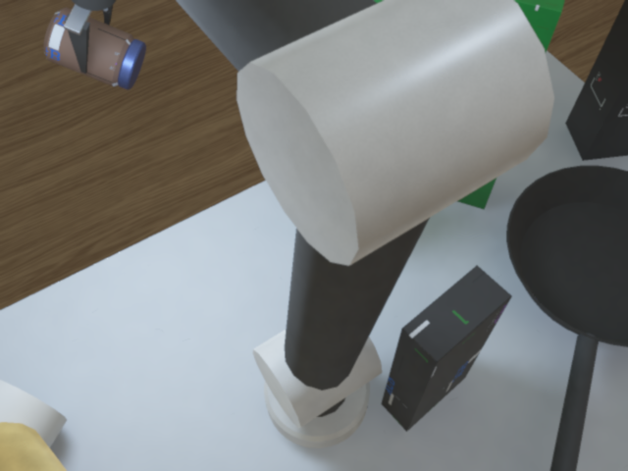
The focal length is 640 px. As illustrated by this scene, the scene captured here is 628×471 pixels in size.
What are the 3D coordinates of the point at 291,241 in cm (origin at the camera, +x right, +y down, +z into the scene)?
(-2.7, 0.8, 78.7)

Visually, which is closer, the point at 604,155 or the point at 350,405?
the point at 350,405

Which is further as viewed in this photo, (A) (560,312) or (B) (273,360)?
(A) (560,312)

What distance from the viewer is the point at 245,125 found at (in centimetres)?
26.4

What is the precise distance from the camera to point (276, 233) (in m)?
0.79

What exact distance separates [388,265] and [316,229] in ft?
0.24

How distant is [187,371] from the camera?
70.0 centimetres

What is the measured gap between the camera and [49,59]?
2.642 feet

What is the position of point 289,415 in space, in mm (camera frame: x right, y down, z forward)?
(-22, 166, 593)

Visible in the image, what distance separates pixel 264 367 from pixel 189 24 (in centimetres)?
184.2

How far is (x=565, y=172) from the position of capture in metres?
0.79

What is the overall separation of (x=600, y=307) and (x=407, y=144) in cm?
61.2

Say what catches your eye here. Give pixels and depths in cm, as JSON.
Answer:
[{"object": "box", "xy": [442, 345], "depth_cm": 50.3}, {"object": "jar", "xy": [104, 51], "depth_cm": 79.0}]

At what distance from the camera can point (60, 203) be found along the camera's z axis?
5.866ft

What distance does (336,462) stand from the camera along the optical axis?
649 millimetres

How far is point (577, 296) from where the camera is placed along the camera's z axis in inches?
29.19

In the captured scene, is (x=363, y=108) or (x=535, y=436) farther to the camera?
(x=535, y=436)

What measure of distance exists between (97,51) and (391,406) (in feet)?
1.79
